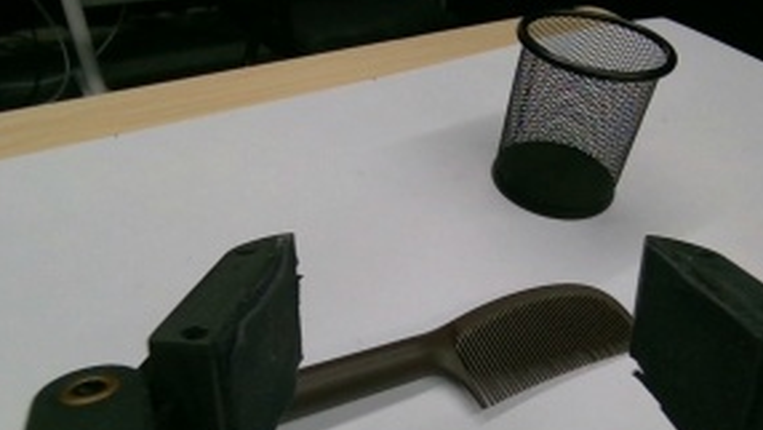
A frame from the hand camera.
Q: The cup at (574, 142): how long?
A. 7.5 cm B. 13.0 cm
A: B. 13.0 cm
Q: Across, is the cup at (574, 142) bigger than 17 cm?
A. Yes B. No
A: B. No
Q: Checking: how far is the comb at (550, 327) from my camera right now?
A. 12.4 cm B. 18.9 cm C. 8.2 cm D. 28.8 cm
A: D. 28.8 cm
